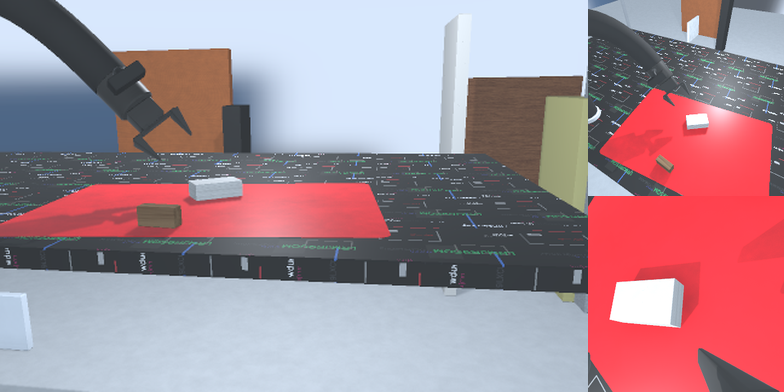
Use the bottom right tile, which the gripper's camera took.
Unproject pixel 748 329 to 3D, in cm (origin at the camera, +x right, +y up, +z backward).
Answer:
(5.8, -3.4, -19.3)

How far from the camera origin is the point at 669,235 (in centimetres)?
25.8

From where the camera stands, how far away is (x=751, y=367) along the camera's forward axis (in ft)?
0.604

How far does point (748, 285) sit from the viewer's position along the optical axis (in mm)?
203

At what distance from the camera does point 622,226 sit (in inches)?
11.93

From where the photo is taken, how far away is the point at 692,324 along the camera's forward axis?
21.2 cm

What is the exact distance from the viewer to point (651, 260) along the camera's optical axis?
258 millimetres

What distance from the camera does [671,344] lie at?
215 mm

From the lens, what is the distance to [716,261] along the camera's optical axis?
0.223m

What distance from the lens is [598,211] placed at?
0.345m
